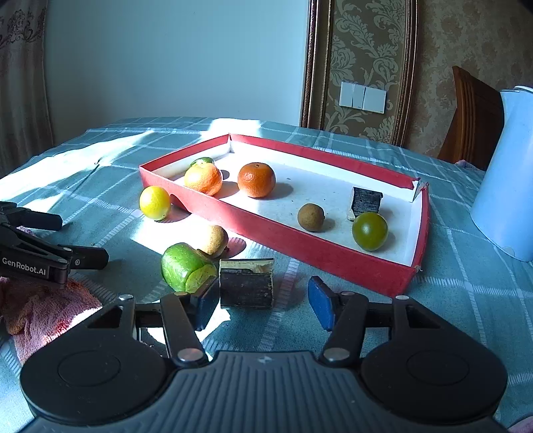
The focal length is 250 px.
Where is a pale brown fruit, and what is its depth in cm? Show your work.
Location: (215, 240)
Edge pixels: (198, 232), (225, 246)
Size in pixels = sqrt((225 - 198)**2 + (246 - 232)**2) = 30 px
Real size ~ 2.5 cm
Depth = focal length * real size / size in pixels = 250 * 2.5 / 30 = 20.8 cm
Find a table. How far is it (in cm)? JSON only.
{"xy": [466, 300], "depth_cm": 16.3}
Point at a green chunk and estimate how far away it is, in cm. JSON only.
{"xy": [187, 266], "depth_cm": 15.5}
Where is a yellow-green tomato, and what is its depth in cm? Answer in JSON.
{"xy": [155, 202], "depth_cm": 23.0}
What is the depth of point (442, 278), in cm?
18.7
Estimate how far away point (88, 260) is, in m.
0.161
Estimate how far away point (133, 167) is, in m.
0.368
